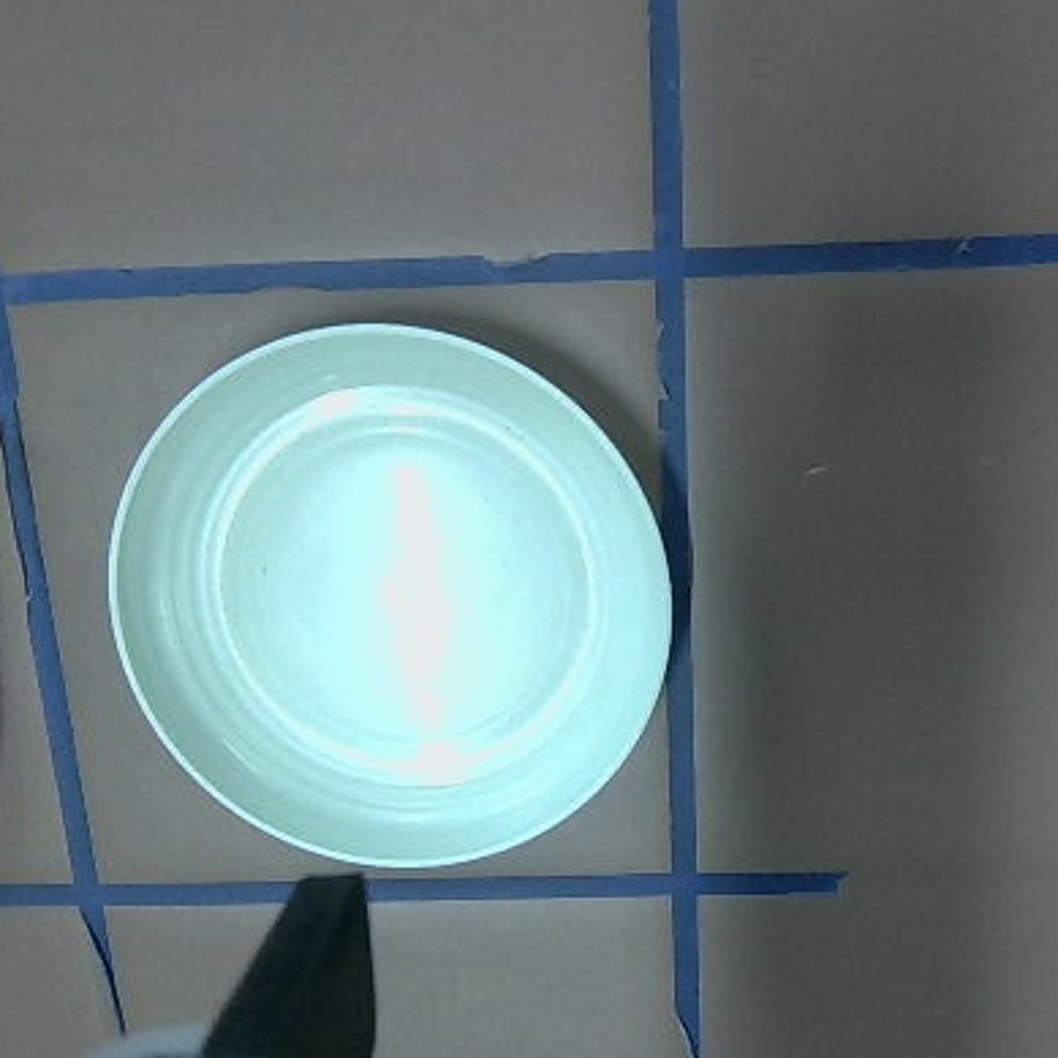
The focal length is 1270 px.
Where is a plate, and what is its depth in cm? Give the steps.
Location: (393, 599)
Edges: (189, 395), (589, 795)
Apparent size = sqrt((589 - 189)**2 + (795 - 395)**2) = 566 px
Actual size ~ 19.9 cm
Distance from the camera = focal length * actual size / apparent size = 1270 * 19.9 / 566 = 44.7 cm
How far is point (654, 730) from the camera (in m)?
0.483
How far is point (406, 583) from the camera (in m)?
0.465
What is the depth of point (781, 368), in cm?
44.4
